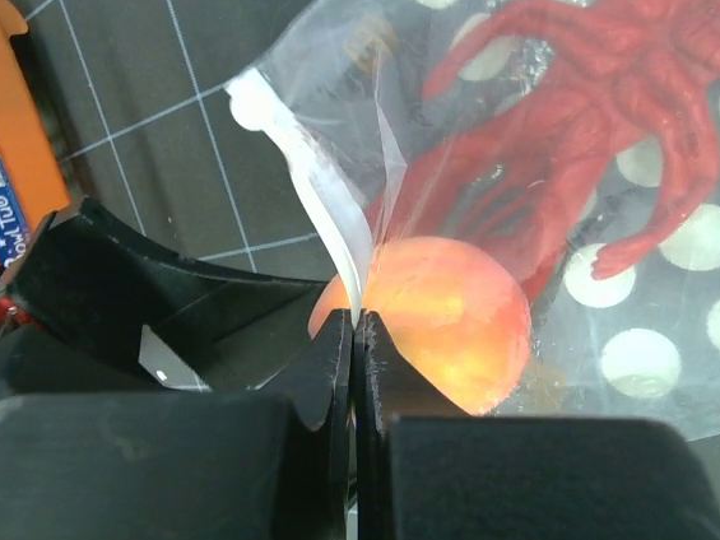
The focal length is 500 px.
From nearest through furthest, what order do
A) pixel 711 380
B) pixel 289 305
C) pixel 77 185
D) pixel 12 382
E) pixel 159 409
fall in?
pixel 159 409 → pixel 12 382 → pixel 289 305 → pixel 711 380 → pixel 77 185

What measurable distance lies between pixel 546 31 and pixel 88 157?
36.2cm

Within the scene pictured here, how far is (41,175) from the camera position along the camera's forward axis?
1.194ft

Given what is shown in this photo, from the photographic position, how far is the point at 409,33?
0.776 ft

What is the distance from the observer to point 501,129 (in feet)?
0.732

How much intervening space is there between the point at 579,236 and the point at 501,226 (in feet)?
0.112

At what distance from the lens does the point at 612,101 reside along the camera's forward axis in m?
0.199

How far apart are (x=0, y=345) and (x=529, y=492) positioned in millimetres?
107

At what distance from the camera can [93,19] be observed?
1.169 feet

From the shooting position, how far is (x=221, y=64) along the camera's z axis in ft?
1.034

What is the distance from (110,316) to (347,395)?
0.390 feet

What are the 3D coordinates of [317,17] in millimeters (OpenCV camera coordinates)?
(-23, -137, 266)

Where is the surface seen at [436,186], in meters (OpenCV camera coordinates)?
(0.036, -0.040, 0.238)

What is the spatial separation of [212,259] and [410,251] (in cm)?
24.8

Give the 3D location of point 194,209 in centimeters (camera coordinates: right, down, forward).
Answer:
(-12.2, -4.5, 36.7)

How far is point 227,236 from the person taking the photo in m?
0.359

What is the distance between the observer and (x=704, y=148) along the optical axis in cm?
19.3

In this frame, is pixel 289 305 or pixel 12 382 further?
pixel 289 305

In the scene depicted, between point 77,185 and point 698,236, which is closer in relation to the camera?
point 698,236

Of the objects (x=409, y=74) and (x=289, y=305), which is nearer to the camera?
(x=289, y=305)

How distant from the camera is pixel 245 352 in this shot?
20.6 centimetres

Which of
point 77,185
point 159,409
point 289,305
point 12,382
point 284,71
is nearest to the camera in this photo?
point 159,409
